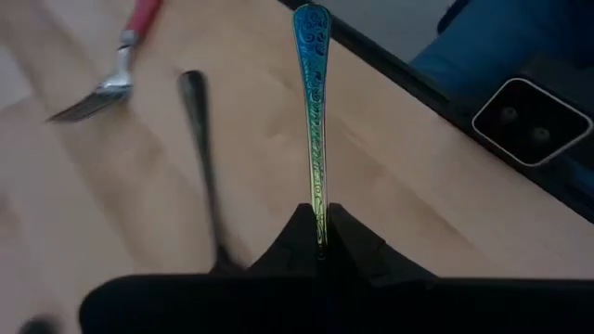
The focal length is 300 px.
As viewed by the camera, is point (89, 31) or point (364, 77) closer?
point (364, 77)

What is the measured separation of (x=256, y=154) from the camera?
0.629 feet

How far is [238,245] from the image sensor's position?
0.167m

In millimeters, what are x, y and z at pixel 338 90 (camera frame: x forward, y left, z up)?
(211, -28, 56)

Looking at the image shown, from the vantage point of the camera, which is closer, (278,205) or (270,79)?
(278,205)

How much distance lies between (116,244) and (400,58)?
22.4 cm

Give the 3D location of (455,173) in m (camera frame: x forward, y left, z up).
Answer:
(0.182, -0.095, -0.002)

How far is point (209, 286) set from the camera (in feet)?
0.114

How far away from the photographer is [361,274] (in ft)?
0.209

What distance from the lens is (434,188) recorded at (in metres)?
0.178

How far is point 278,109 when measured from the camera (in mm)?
206

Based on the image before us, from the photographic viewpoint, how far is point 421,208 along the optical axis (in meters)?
0.173

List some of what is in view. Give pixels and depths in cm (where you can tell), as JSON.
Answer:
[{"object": "plain dark grey handle", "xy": [200, 147], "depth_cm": 19.5}, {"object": "pink-handled fork", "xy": [121, 56], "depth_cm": 22.9}, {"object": "fork handle", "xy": [313, 110]}]

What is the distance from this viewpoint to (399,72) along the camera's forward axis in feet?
0.706

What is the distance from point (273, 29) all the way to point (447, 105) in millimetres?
144

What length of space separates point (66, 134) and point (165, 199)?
9.1 centimetres

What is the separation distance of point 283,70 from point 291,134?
56 millimetres

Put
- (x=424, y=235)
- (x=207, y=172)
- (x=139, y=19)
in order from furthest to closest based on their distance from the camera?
(x=139, y=19)
(x=207, y=172)
(x=424, y=235)
